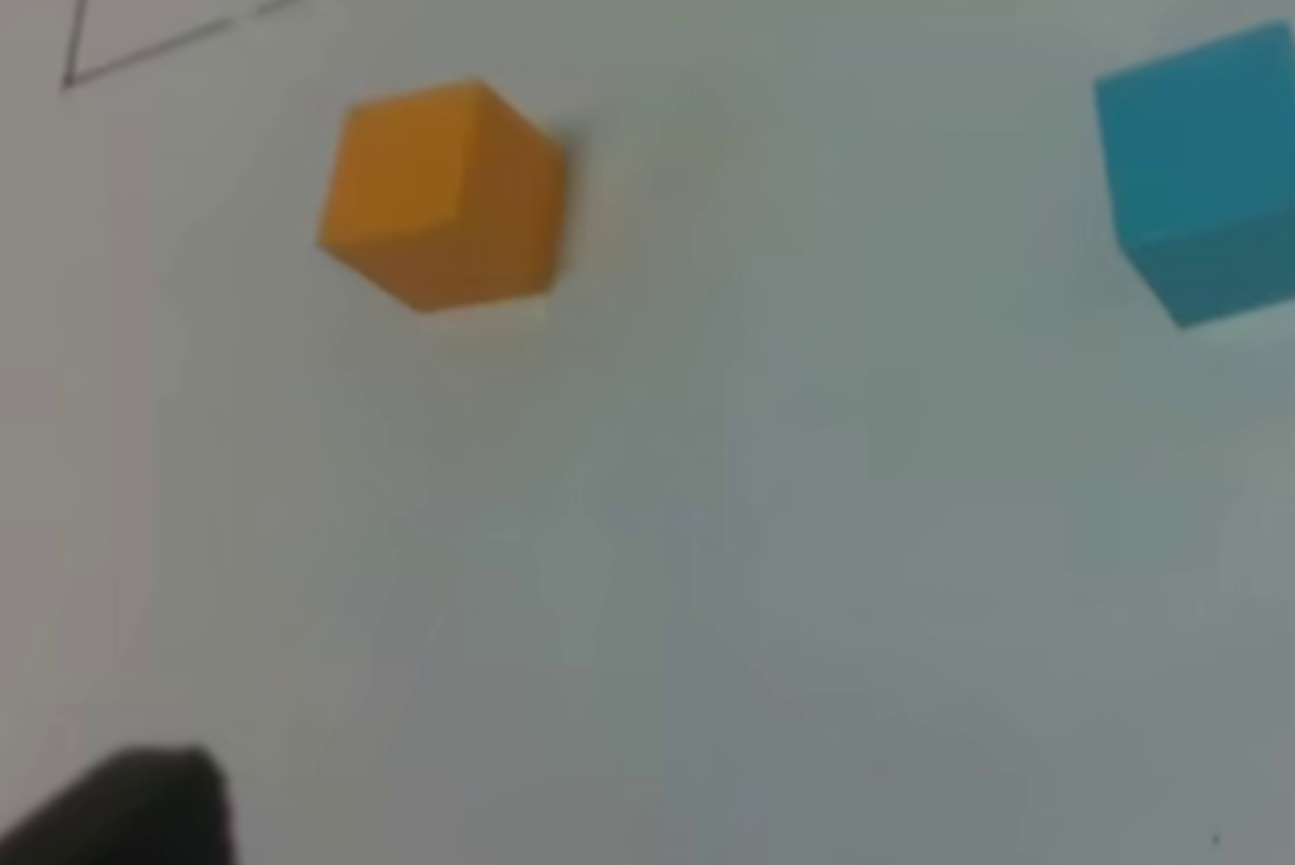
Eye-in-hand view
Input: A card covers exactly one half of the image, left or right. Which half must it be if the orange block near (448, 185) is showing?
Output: Right.
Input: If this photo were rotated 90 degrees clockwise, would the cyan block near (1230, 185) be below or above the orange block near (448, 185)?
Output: Below.
